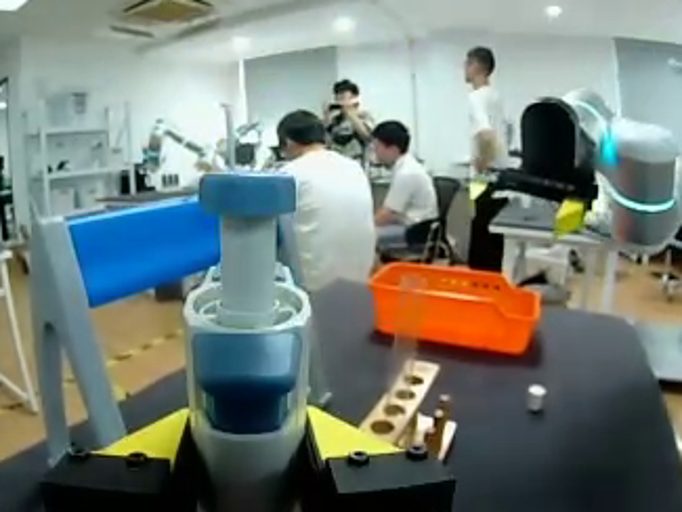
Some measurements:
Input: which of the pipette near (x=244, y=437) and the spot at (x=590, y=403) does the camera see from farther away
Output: spot at (x=590, y=403)
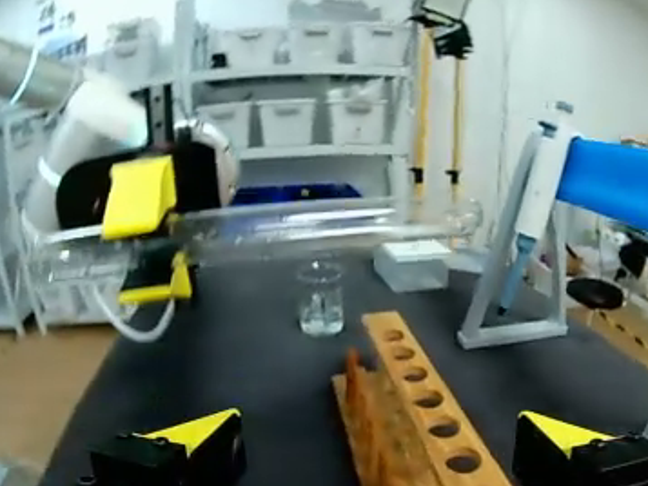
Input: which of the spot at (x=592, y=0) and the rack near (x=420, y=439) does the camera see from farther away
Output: spot at (x=592, y=0)
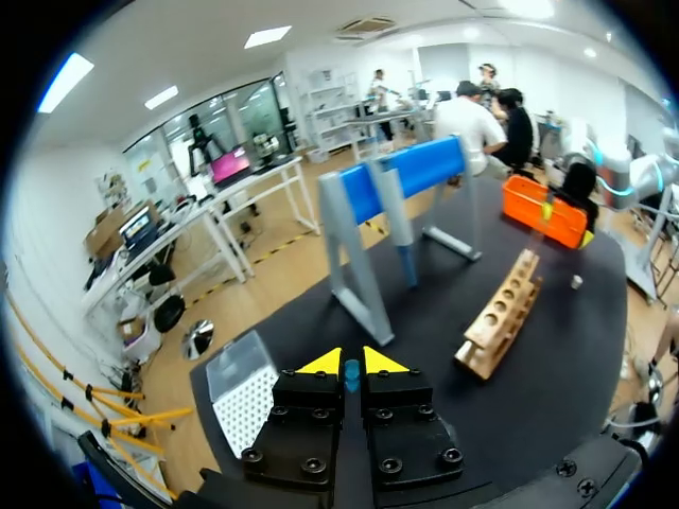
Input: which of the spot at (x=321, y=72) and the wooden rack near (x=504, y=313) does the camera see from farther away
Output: spot at (x=321, y=72)
